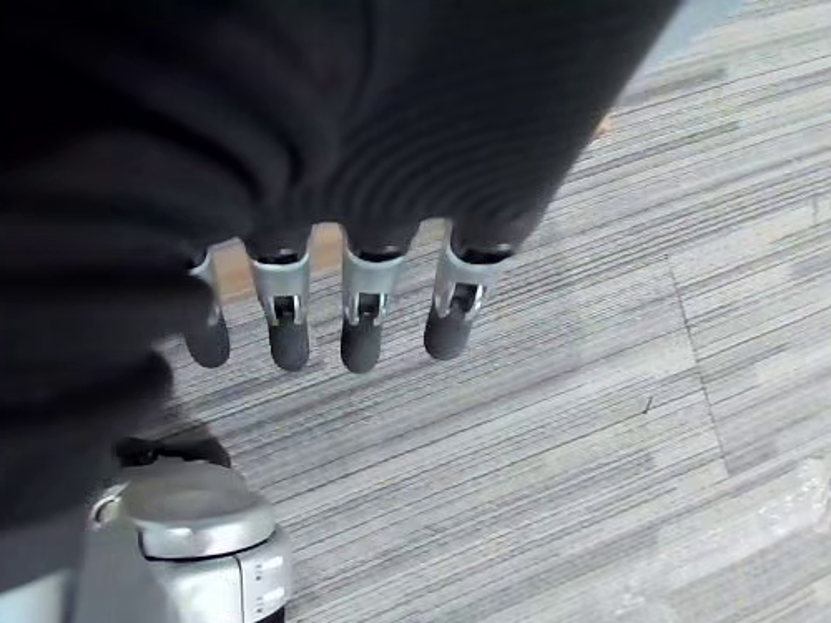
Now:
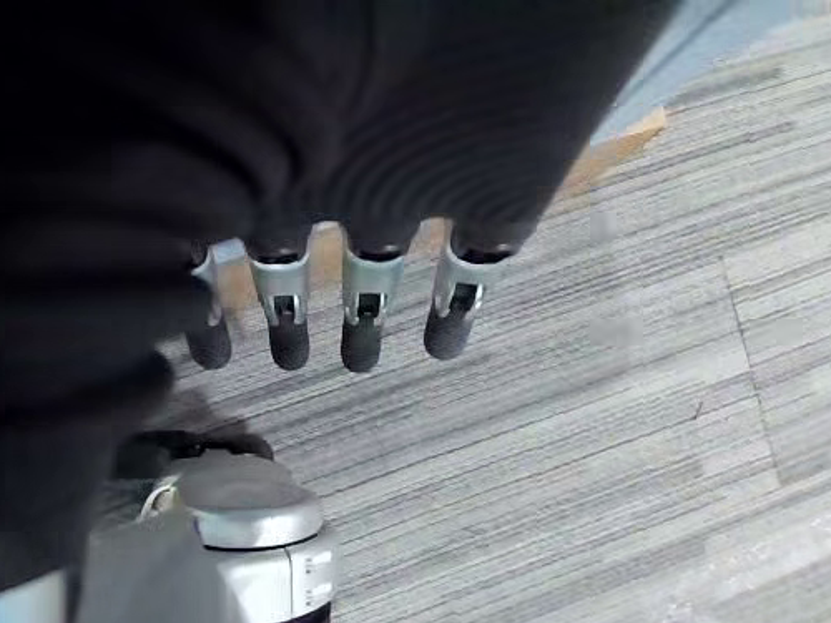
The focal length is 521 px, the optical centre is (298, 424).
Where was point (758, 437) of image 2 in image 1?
[706, 429]
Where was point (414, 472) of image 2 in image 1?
[374, 473]
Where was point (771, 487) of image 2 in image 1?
[720, 477]
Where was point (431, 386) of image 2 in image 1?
[390, 386]
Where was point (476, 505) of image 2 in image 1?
[436, 504]
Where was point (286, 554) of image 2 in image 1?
[236, 561]
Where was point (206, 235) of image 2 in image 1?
on the gripper
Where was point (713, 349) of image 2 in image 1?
[661, 345]
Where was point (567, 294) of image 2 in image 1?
[520, 293]
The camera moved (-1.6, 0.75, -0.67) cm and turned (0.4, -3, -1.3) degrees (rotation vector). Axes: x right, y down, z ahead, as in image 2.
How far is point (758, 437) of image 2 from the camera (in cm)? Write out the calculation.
In image 1: (706, 429)
Lens distortion: small
With the camera's turn undone = (706, 429) rotated by (-0.4, 3, 1.3) degrees = (752, 443)
Disparity in x = 752 - 758 = -6 px, too small to triangulate
Depth by eye: about 62.6 cm
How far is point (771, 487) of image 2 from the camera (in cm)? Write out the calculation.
In image 1: (720, 477)
Lens distortion: small
With the camera's turn undone = (720, 477) rotated by (-0.4, 3, 1.3) degrees = (766, 494)
Disparity in y = 494 - 487 = 7 px, too small to triangulate
Depth by eye: about 63.3 cm
